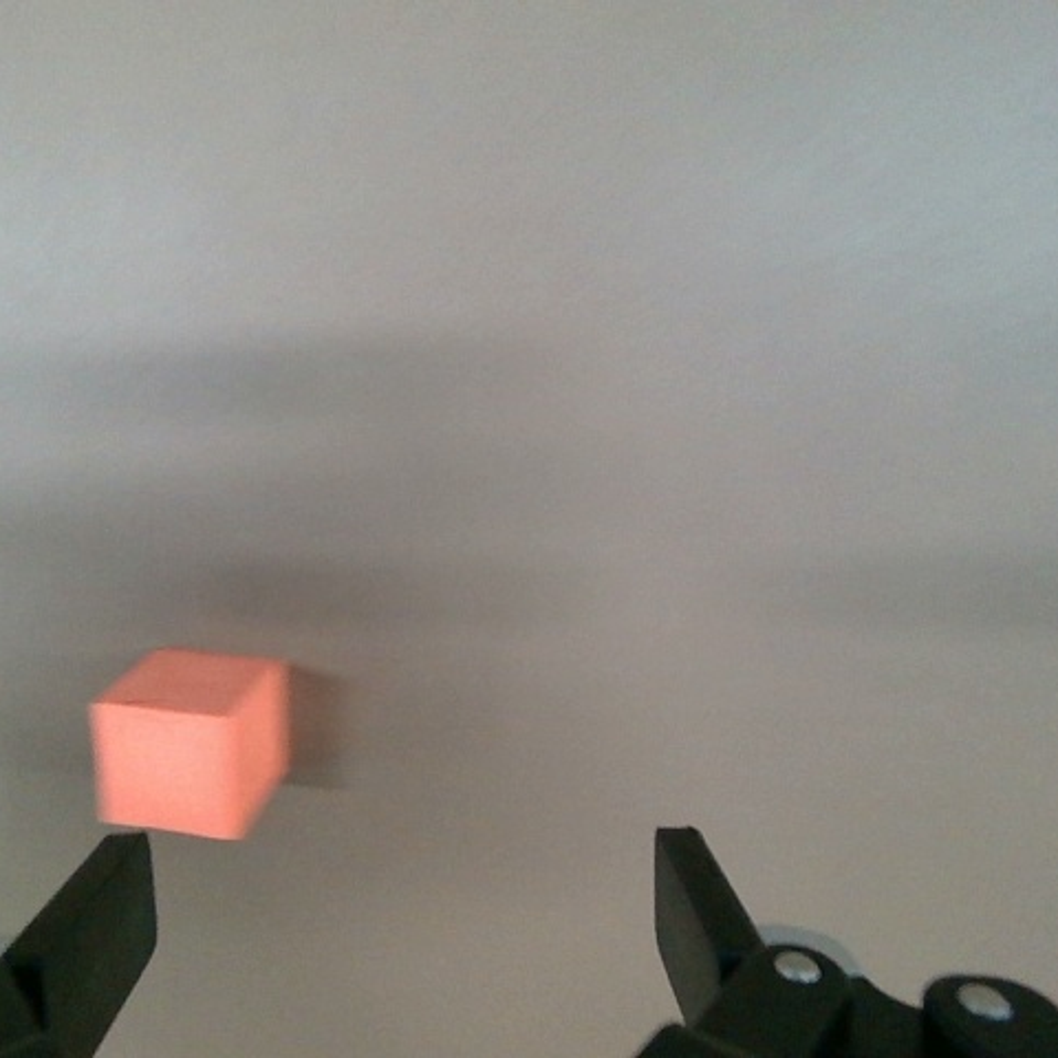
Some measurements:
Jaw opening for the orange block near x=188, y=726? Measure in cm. 9.3 cm
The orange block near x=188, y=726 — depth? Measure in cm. 36.3 cm
